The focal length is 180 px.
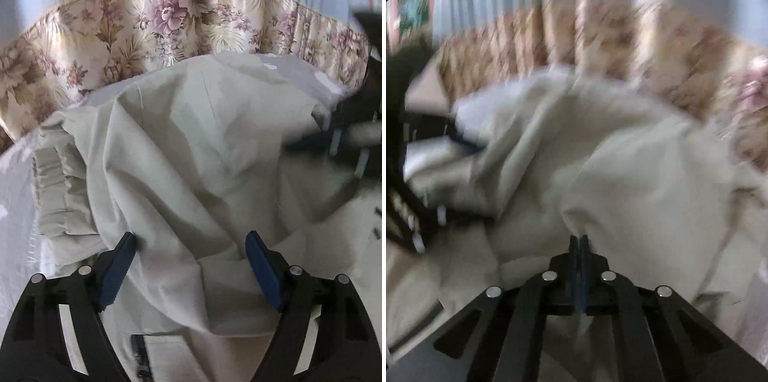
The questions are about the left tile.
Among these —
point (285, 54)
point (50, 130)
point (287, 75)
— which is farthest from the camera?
point (285, 54)

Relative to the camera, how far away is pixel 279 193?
0.145 m

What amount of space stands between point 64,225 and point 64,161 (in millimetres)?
68

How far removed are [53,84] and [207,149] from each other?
0.452 metres

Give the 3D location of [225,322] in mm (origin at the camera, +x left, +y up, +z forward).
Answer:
(-22, -84, 92)

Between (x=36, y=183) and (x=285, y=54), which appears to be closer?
(x=36, y=183)

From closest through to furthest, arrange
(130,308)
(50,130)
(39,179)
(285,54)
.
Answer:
1. (130,308)
2. (39,179)
3. (50,130)
4. (285,54)

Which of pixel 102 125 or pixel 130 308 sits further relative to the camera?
pixel 102 125

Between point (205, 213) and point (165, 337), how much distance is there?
3.97 inches

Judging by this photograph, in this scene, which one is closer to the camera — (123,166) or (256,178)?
(123,166)

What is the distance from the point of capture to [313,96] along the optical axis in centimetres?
27.8

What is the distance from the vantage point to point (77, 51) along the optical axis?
23.4 centimetres

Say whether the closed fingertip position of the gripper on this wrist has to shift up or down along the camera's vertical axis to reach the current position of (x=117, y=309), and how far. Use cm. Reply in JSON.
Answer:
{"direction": "down", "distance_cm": 6.1}

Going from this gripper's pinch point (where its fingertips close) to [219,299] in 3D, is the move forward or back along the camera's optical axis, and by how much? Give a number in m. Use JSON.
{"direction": "back", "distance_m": 0.030}

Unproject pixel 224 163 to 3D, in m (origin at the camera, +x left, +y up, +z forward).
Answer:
(-0.028, 0.023, 0.151)

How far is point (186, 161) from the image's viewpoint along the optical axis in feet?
0.489

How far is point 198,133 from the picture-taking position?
15.6 cm

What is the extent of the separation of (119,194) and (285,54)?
0.707 meters

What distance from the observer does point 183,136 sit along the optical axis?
0.156 metres

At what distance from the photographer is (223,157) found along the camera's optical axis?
151 millimetres

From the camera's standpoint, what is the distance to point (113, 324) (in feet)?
0.344

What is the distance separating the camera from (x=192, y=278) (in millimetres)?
101

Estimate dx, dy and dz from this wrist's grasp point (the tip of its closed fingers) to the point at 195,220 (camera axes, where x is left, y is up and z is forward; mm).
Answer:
(-4, 14, -10)

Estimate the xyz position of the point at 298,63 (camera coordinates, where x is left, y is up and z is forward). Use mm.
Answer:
(-347, 405, 396)

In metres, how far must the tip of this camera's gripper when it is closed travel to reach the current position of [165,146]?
0.074

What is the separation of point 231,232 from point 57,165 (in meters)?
0.179

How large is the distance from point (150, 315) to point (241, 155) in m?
0.150
